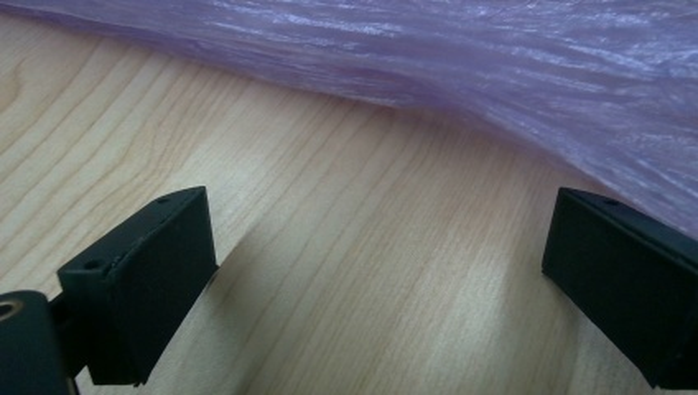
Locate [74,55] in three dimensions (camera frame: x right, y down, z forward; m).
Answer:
(-0.105, -0.055, 0.136)

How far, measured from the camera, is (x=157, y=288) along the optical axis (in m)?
0.067

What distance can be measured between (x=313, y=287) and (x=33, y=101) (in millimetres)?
123

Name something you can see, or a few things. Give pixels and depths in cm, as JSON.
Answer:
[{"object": "bag", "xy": [496, 74], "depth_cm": 10.6}]

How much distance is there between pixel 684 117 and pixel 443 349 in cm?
9.3

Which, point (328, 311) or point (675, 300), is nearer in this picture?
point (675, 300)

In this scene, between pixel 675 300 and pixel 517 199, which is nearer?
pixel 675 300

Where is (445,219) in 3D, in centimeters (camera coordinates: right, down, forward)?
(2.9, 0.7, 10.5)

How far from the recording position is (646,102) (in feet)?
0.332

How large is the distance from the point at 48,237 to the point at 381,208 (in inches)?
3.97

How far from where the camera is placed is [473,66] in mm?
107

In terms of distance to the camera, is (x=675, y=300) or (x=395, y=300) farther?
(x=395, y=300)

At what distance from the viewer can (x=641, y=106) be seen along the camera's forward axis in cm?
10.1

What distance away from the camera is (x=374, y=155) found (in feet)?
0.375

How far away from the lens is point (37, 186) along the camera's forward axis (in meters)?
0.114

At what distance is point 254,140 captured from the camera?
118mm

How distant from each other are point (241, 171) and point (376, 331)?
6.3cm

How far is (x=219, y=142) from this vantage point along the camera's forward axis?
11.8 cm
